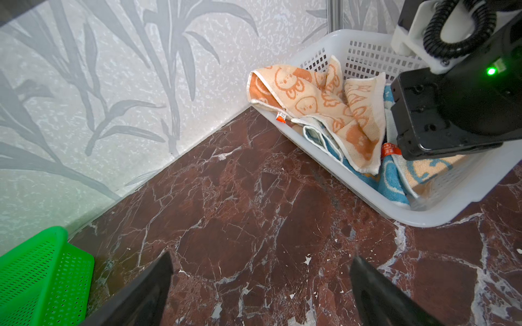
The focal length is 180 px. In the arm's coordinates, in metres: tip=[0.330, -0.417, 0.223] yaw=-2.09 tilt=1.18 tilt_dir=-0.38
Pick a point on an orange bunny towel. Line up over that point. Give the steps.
Orange bunny towel: pixel (294, 91)
Going straight down, the gripper lands at: (308, 301)
Error right in the picture ≈ 0.041 m, ignoring height (the point only appears left of the landing spot because of the viewpoint)
Error up in the picture ≈ 0.323 m
Picture right, in the arm's axes = (cos(yaw), sin(yaw)) = (cos(-2.09), sin(-2.09)) = (-0.496, -0.868)
Picture up, in the arm's axes = (-sin(yaw), cos(yaw)) = (0.868, -0.496)
Move = error right × picture right + error up × picture up = 0.041 × (-0.496, -0.868) + 0.323 × (0.868, -0.496) = (0.260, -0.196) m
New position = tip + move = (0.330, -0.417) + (0.260, -0.196) = (0.590, -0.613) m
Length of the move = √(0.260² + (-0.196)²) = 0.326 m
Lined up before the move (within 0.02 m)? 0.326 ≥ 0.02, so no
